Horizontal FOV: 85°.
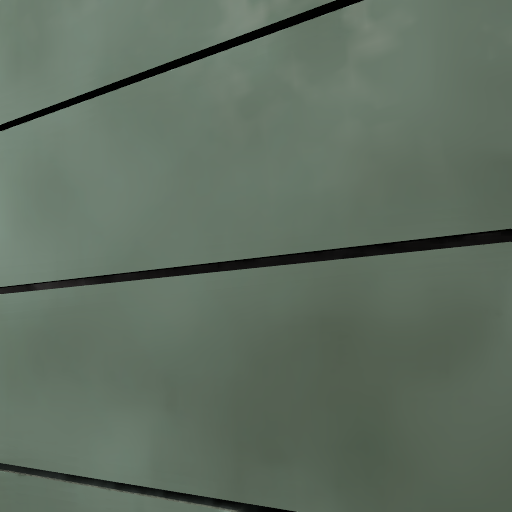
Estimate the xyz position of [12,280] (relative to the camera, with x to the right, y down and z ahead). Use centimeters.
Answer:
(-19.9, 2.0, 23.0)

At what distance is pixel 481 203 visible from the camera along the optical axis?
133mm

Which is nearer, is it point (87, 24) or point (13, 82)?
point (87, 24)

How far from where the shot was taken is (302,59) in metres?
0.16

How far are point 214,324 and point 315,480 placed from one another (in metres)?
0.10

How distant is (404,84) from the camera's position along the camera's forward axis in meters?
0.15

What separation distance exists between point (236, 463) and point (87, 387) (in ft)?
0.39

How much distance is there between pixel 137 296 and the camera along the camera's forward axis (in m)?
0.19

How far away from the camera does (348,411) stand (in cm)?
14.7

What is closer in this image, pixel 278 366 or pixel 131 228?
pixel 278 366

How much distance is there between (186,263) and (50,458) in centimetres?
18.3

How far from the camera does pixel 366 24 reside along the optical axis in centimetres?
15.3

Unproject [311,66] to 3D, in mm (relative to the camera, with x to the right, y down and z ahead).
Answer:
(32, -109, 161)

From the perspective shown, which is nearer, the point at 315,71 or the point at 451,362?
the point at 451,362

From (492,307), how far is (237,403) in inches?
5.54

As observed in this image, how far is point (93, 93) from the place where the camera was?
215 millimetres

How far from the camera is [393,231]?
0.14 m

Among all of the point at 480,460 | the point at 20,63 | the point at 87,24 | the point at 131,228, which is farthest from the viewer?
the point at 20,63

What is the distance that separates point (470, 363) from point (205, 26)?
0.811 feet

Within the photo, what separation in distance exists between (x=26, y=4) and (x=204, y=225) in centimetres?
26.2

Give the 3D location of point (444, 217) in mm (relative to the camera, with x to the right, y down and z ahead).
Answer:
(92, -19, 138)

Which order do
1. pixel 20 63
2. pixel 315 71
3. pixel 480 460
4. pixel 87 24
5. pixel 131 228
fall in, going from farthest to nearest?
1. pixel 20 63
2. pixel 87 24
3. pixel 131 228
4. pixel 315 71
5. pixel 480 460

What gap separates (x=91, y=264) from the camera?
20.5cm
